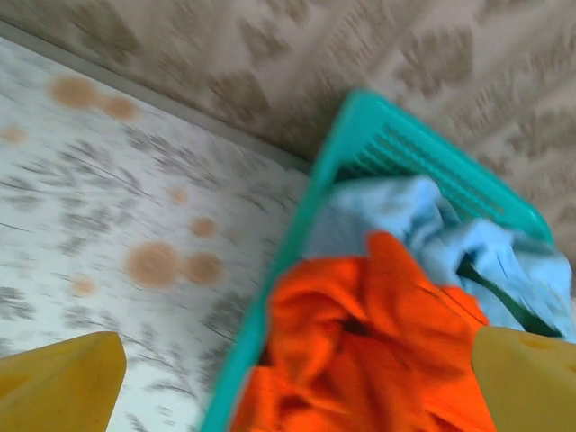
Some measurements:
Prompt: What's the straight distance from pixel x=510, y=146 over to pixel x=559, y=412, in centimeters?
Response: about 35.9 cm

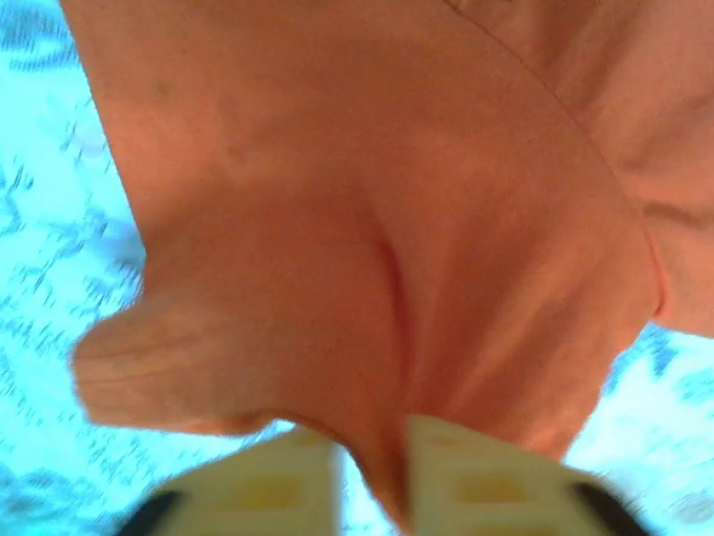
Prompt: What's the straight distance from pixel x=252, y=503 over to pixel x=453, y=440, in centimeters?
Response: about 3.3 cm

